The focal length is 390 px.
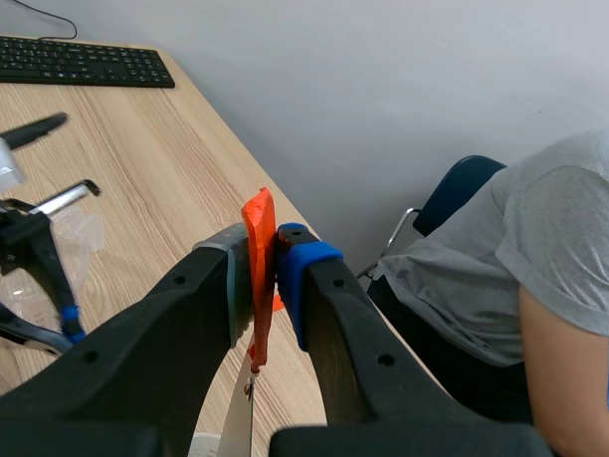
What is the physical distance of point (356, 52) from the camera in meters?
0.80

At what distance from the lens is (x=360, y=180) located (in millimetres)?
1003

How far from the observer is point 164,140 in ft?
2.06

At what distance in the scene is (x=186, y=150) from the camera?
63.2 cm

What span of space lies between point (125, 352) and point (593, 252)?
0.58m

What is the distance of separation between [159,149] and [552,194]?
57.7 centimetres

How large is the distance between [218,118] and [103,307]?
43.2cm

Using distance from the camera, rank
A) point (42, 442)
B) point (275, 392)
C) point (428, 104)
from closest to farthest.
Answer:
point (42, 442)
point (275, 392)
point (428, 104)

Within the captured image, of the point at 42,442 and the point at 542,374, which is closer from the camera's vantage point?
the point at 42,442

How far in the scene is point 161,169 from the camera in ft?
1.91

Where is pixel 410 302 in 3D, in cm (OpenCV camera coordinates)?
(20.6, 14.3, 75.6)

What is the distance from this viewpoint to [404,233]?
3.253 feet

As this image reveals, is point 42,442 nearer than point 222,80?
Yes

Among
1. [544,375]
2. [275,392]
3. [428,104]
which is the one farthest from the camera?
[428,104]

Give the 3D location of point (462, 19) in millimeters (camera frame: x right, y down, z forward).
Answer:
(305, -404, 741)

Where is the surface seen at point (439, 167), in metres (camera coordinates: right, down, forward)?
(0.333, -0.150, 0.958)

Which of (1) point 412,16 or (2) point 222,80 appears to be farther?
(2) point 222,80

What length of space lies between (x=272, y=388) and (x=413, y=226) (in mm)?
648

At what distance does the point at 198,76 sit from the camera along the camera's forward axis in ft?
2.83

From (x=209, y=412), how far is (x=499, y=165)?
78.8cm

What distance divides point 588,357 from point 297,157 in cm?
70.7

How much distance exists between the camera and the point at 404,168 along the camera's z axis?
0.97m

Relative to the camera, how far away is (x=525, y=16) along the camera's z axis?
727 millimetres
